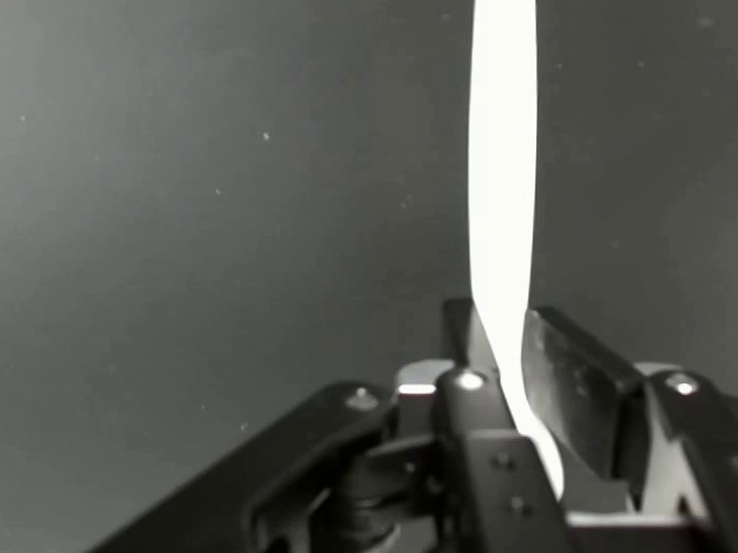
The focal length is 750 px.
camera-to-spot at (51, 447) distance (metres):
0.282
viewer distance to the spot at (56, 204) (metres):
0.232
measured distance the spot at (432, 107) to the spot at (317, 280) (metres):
0.067
